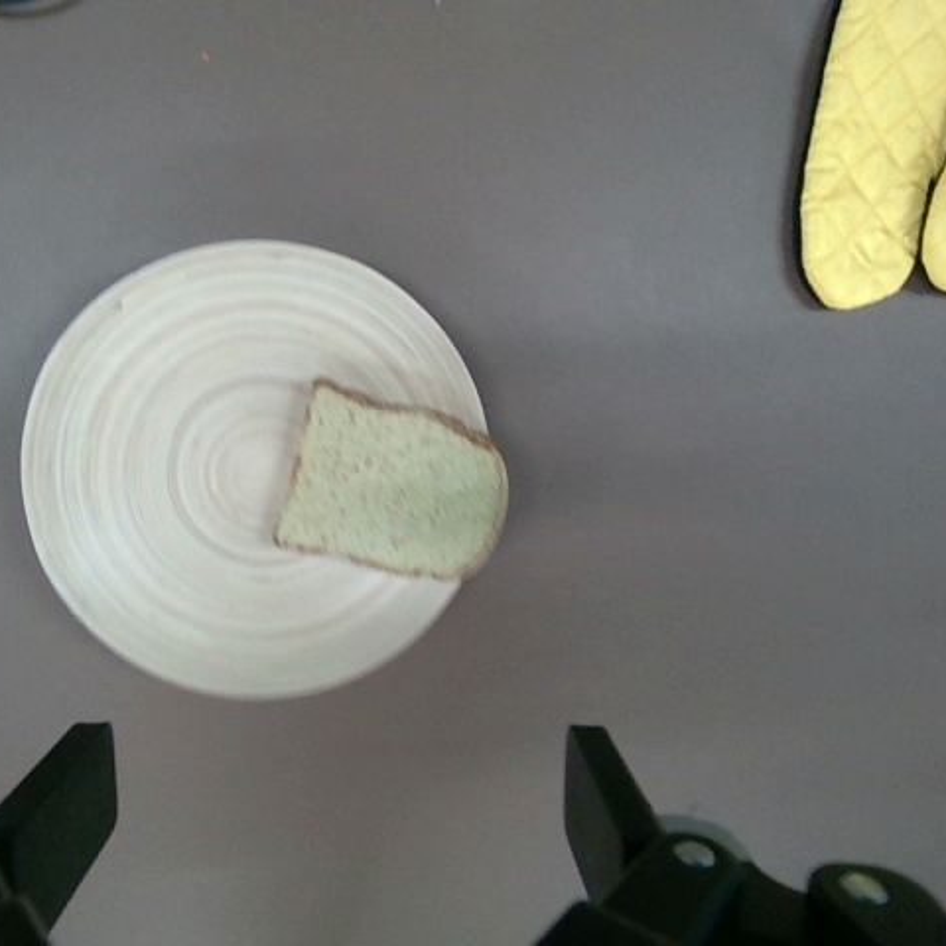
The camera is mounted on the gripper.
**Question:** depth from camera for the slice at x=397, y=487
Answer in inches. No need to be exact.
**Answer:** 20 in

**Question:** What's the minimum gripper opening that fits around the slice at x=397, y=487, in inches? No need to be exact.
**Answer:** 6 in

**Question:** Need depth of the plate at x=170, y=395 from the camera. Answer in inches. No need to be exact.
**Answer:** 20 in

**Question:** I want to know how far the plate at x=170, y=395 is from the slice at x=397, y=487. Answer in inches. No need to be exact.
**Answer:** 6 in

